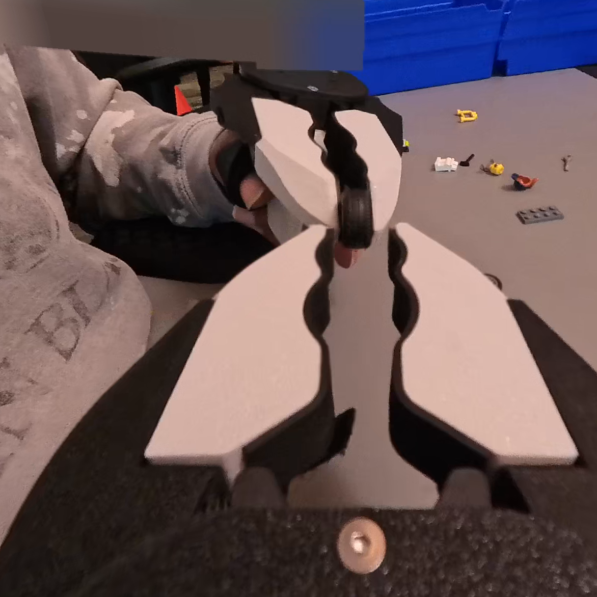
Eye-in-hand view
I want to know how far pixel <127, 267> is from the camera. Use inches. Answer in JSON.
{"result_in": 12.3}

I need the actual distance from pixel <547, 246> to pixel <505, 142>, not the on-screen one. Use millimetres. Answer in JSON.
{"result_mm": 187}

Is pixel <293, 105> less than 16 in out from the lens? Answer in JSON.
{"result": true}

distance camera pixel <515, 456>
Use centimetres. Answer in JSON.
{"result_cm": 6.1}

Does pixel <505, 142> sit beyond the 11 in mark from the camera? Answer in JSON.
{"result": true}

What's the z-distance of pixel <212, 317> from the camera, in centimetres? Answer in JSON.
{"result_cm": 9.5}

